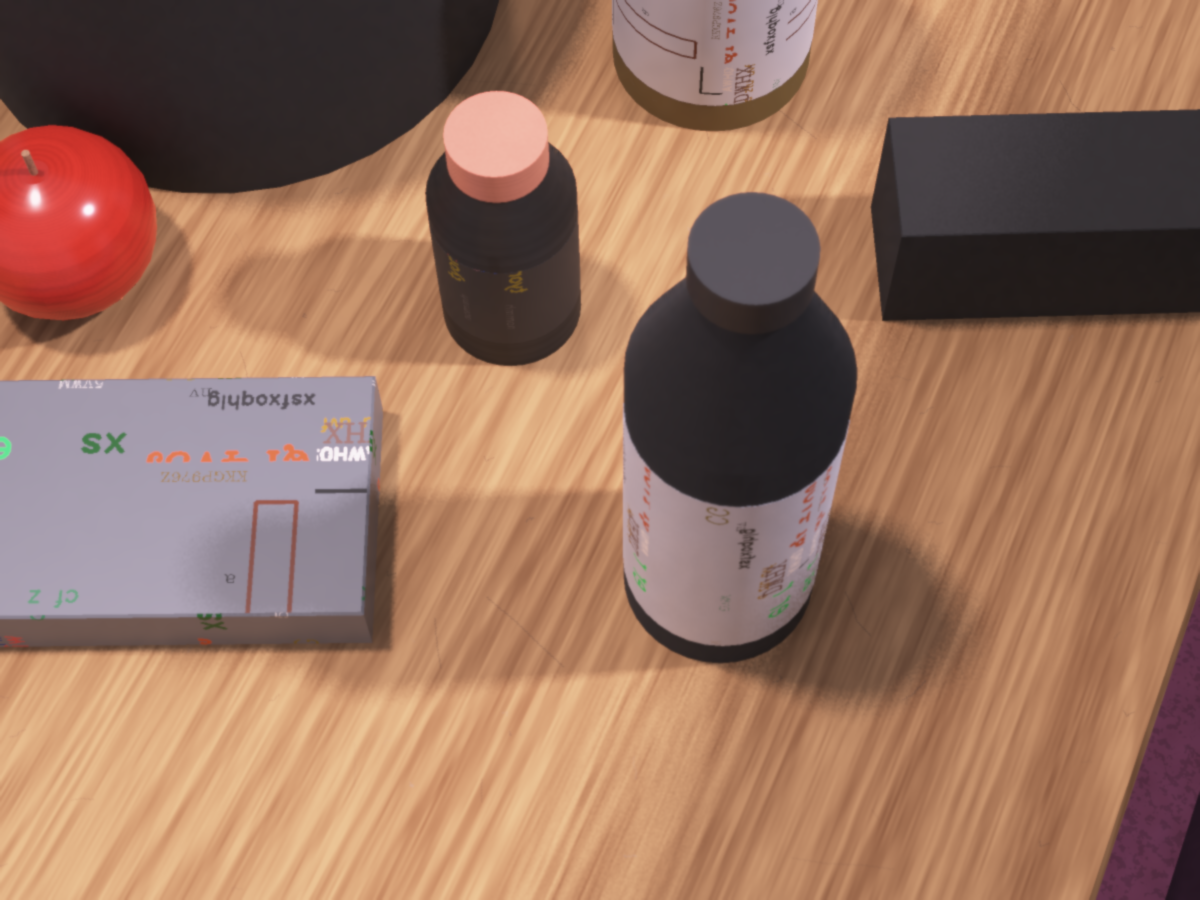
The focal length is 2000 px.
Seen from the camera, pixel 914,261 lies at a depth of 625mm.
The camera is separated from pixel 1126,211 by 615mm.
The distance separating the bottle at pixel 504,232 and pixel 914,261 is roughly 132mm.
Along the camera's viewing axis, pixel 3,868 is 579mm out.
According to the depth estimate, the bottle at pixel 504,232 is 587mm from the camera.
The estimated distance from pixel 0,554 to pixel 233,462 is 74mm.
